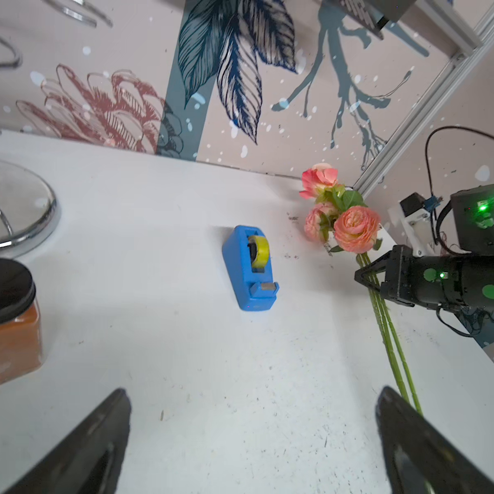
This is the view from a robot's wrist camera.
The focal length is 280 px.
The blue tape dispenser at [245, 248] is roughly 6 cm across.
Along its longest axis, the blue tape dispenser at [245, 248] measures 12 cm.
